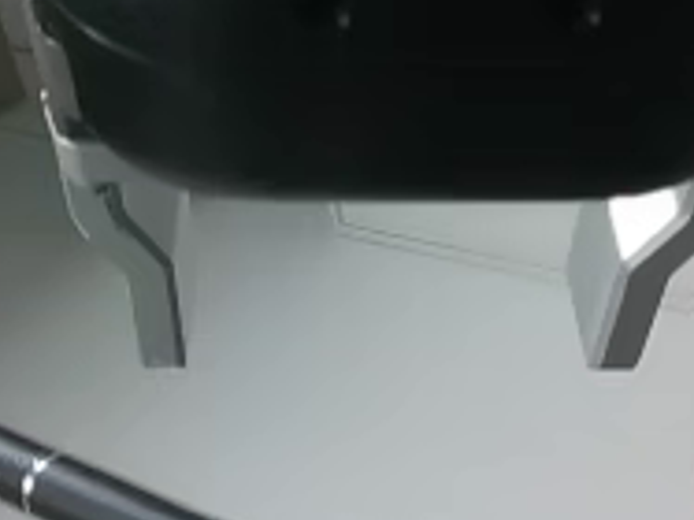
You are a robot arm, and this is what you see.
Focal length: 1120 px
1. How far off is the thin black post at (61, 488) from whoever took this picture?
1.5ft
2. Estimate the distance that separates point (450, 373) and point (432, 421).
0.3ft
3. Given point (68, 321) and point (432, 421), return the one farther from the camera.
point (68, 321)
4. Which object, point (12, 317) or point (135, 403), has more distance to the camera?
point (12, 317)
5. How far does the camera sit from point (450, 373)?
5.1ft
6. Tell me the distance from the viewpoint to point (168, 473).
4.8ft
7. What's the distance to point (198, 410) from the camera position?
5.1ft
